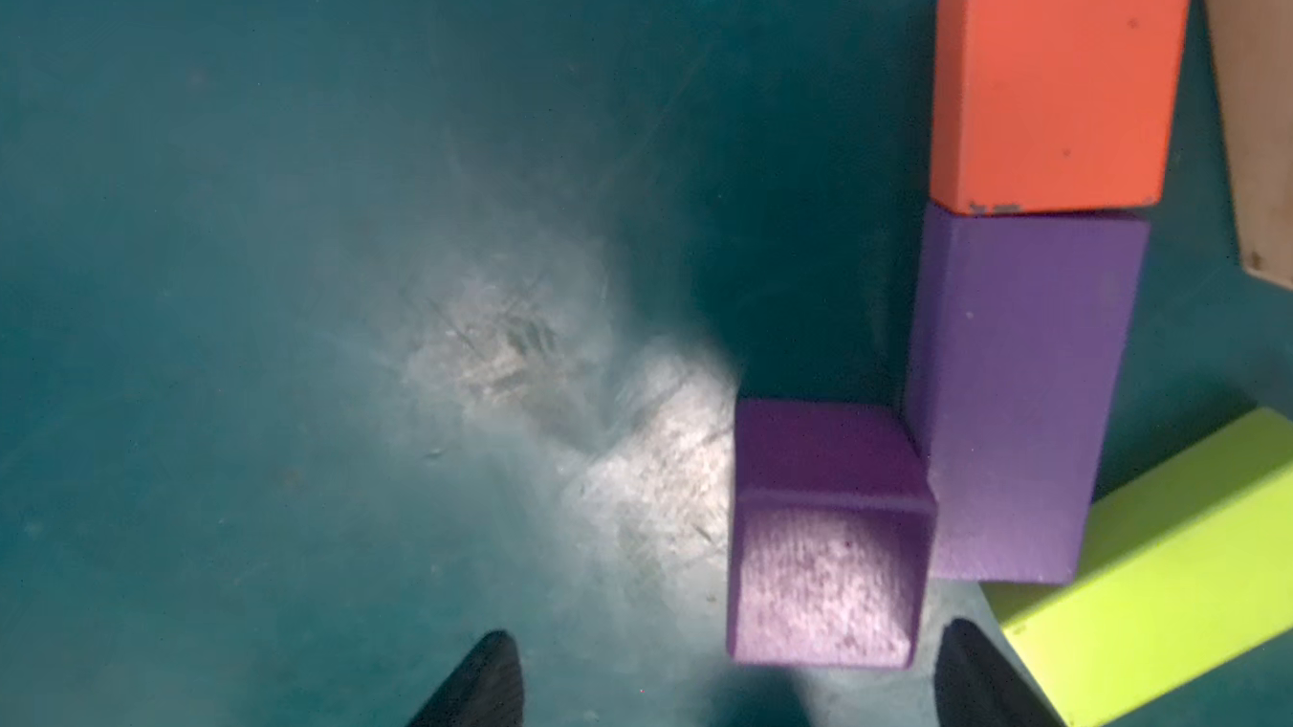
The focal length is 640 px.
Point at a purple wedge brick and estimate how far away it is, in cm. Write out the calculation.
Location: (1026, 289)
Endpoints: (997, 579), (1036, 215)
Size in pixels = sqrt((1036 - 997)^2 + (579 - 215)^2) = 366 px
Actual size ≈ 5.9 cm
Depth = focal length * actual size / size in pixels = 640 * 5.9 / 366 = 10.3 cm
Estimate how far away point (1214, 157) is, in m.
0.10
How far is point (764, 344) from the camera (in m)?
0.12
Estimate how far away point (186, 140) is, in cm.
10.8
